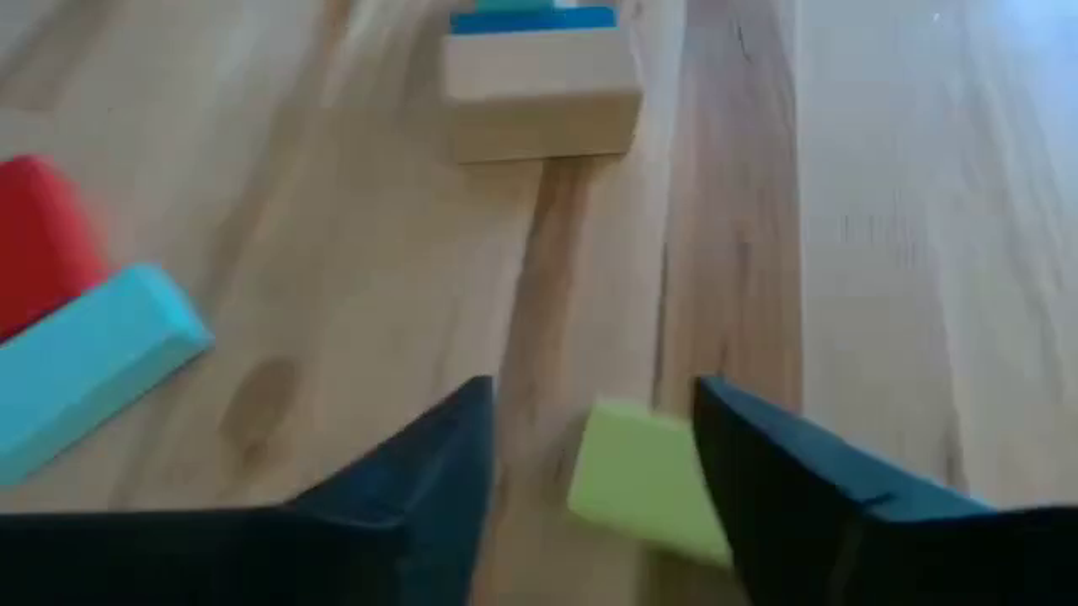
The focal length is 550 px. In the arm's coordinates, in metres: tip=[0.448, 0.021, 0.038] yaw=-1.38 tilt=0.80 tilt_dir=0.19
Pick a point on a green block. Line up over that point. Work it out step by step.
Green block: at (642, 482)
Where the gripper would land: (593, 432)
Error right in the picture ≈ 0.012 m
Error up in the picture ≈ -0.012 m
Picture right, in the arm's axes = (cos(yaw), sin(yaw)) = (cos(-1.38), sin(-1.38)) = (0.190, -0.982)
Picture up, in the arm's axes = (-sin(yaw), cos(yaw)) = (0.982, 0.190)
Move = error right × picture right + error up × picture up = 0.012 × (0.190, -0.982) + (-0.012) × (0.982, 0.190) = (-0.010, -0.014) m
New position = tip + move = (0.448, 0.021) + (-0.010, -0.014) = (0.438, 0.007) m
Distance to move = √((-0.010)² + (-0.014)²) = 0.017 m
Lined up before moving (within 0.02 m)? 0.017 < 0.02, so yes
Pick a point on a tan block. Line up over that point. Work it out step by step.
Tan block: at (543, 93)
Where the gripper would land: (593, 432)
Error right in the picture ≈ -0.014 m
Error up in the picture ≈ 0.098 m
Picture right, in the arm's axes = (cos(yaw), sin(yaw)) = (cos(-1.38), sin(-1.38)) = (0.190, -0.982)
Picture up, in the arm's axes = (-sin(yaw), cos(yaw)) = (0.982, 0.190)
Move = error right × picture right + error up × picture up = -0.014 × (0.190, -0.982) + 0.098 × (0.982, 0.190) = (0.094, 0.032) m
New position = tip + move = (0.448, 0.021) + (0.094, 0.032) = (0.542, 0.053) m
Distance to move = √(0.094² + 0.032²) = 0.099 m
Lined up before moving (within 0.02 m)? 0.099 ≥ 0.02, so no
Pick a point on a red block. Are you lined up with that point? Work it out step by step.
Red block: at (34, 236)
Where the gripper would land: (593, 432)
Error right in the picture ≈ -0.161 m
Error up in the picture ≈ 0.056 m
Picture right, in the arm's axes = (cos(yaw), sin(yaw)) = (cos(-1.38), sin(-1.38)) = (0.190, -0.982)
Picture up, in the arm's axes = (-sin(yaw), cos(yaw)) = (0.982, 0.190)
Move = error right × picture right + error up × picture up = -0.161 × (0.190, -0.982) + 0.056 × (0.982, 0.190) = (0.024, 0.169) m
New position = tip + move = (0.448, 0.021) + (0.024, 0.169) = (0.472, 0.190) m
Distance to move = √(0.024² + 0.169²) = 0.171 m
Lined up (within 0.02 m)? 0.171 ≥ 0.02, so no
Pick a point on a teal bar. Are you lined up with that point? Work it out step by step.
Teal bar: at (95, 362)
Where the gripper would land: (593, 432)
Error right in the picture ≈ -0.131 m
Error up in the picture ≈ 0.017 m
Picture right, in the arm's axes = (cos(yaw), sin(yaw)) = (cos(-1.38), sin(-1.38)) = (0.190, -0.982)
Picture up, in the arm's axes = (-sin(yaw), cos(yaw)) = (0.982, 0.190)
Move = error right × picture right + error up × picture up = -0.131 × (0.190, -0.982) + 0.017 × (0.982, 0.190) = (-0.008, 0.132) m
New position = tip + move = (0.448, 0.021) + (-0.008, 0.132) = (0.440, 0.153) m
Distance to move = √((-0.008)² + 0.132²) = 0.132 m
Lined up (within 0.02 m)? 0.132 ≥ 0.02, so no
